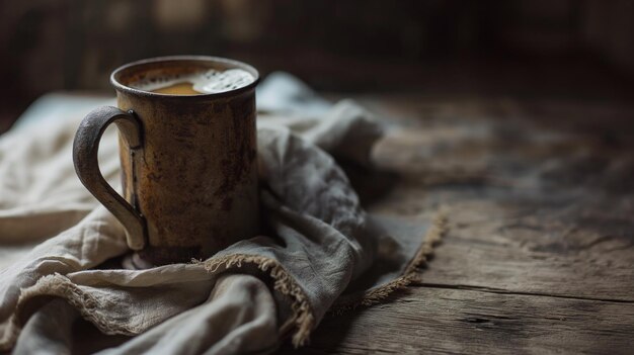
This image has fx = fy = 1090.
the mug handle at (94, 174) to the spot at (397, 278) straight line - 20.0 centimeters
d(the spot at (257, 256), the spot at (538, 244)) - 21.0 centimeters
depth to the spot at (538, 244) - 72.9 centimeters
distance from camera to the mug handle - 61.3 centimeters
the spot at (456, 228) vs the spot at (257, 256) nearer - The spot at (257, 256)
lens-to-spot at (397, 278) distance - 68.2 centimeters
